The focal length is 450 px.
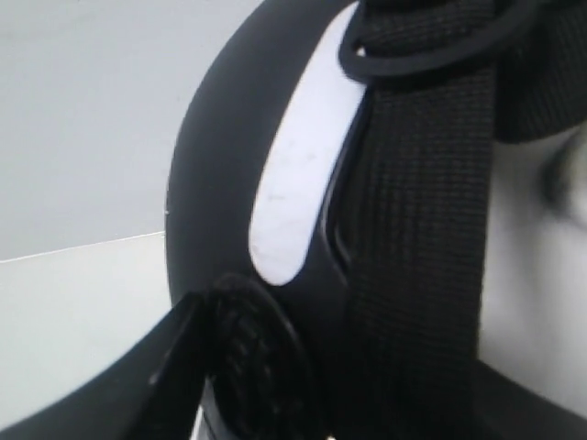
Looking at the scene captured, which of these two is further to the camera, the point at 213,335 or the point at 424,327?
the point at 213,335

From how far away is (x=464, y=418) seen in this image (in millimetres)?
65

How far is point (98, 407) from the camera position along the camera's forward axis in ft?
0.22

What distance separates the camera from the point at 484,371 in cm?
7.9

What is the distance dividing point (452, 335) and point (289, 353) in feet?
0.12

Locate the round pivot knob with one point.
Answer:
(257, 357)

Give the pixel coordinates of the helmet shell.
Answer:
(211, 183)

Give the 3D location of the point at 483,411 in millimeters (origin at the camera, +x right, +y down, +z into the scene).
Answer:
(28, 31, 66)

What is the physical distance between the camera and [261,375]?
9.2 centimetres

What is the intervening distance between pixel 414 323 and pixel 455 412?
14 millimetres

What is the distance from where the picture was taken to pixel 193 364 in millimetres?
99

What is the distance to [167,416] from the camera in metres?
0.08

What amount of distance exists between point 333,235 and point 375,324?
0.02 metres

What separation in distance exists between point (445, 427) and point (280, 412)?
3.4 centimetres

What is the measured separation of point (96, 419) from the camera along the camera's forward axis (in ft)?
0.21

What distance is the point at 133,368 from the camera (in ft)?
0.26

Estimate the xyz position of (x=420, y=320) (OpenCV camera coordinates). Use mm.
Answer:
(20, 19, 71)
